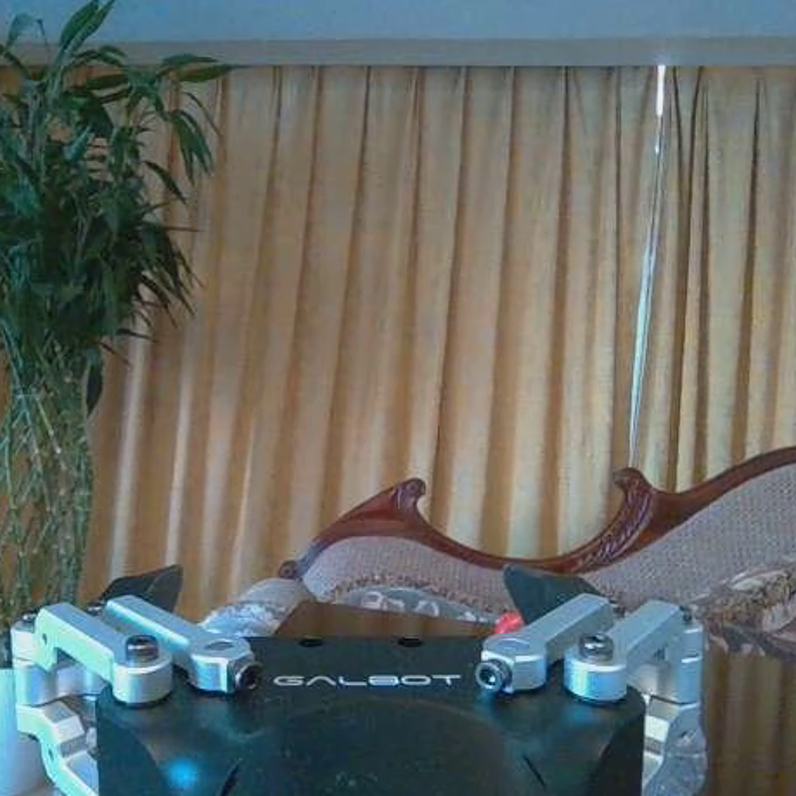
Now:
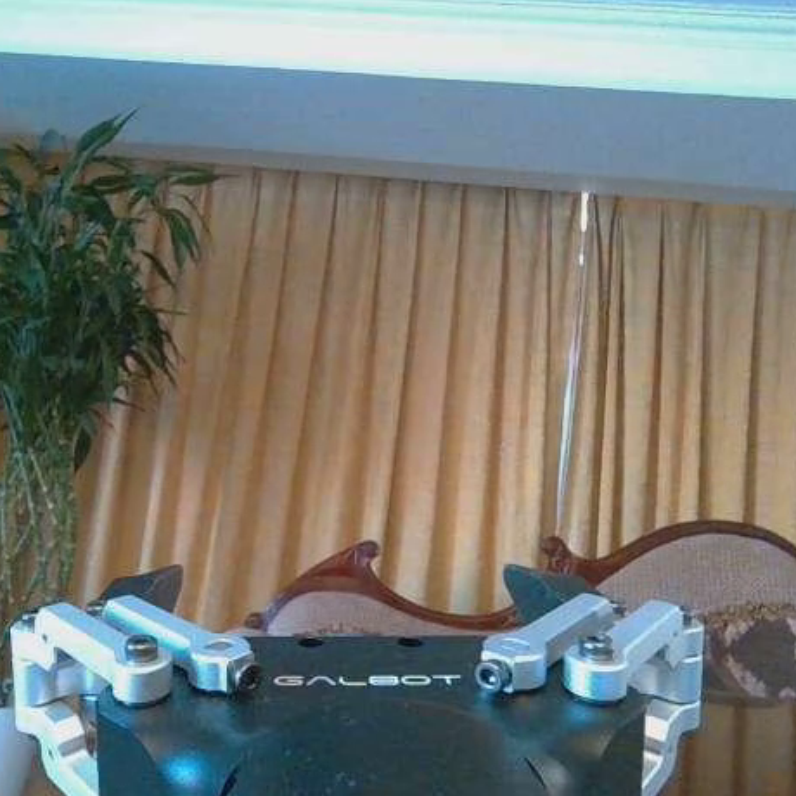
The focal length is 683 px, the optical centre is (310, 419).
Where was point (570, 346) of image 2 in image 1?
[644, 251]
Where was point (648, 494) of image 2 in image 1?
[737, 416]
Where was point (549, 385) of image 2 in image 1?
[619, 296]
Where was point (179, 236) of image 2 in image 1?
[188, 143]
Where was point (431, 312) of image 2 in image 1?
[480, 219]
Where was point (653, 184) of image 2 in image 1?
[748, 45]
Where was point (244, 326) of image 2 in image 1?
[270, 246]
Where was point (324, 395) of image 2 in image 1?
[361, 319]
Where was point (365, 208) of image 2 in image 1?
[401, 103]
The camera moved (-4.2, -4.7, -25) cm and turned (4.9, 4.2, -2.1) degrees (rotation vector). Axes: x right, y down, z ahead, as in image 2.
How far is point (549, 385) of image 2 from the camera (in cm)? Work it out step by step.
Same point in image 1: (619, 296)
Lens distortion: small
Corrected for the turn = (619, 296) rotated by (-4.9, -4.2, 2.1) degrees = (561, 368)
Parallax in y = 368 - 385 = -17 px
Pixels from centre = 368 - 419 = -51 px
Depth = (focal length * move down - pixels from centre * move ahead) / parallax = (683 * (-4.7) - (-51) * (-25)) / (-17) = (-3210.1 - 1275) / (-17) = -4485.1 / (-17) = 263.8 cm
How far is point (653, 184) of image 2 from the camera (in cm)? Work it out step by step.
Same point in image 1: (748, 45)
Lens distortion: small
Corrected for the turn = (748, 45) rotated by (-4.9, -4.2, 2.1) degrees = (676, 145)
Parallax in y = 145 - 184 = -39 px
Pixels from centre = 145 - 419 = -274 px
Depth = (focal length * move down - pixels from centre * move ahead) / parallax = (683 * (-4.7) - (-274) * (-25)) / (-39) = (-3210.1 - 6850) / (-39) = -10060.1 / (-39) = 258.0 cm
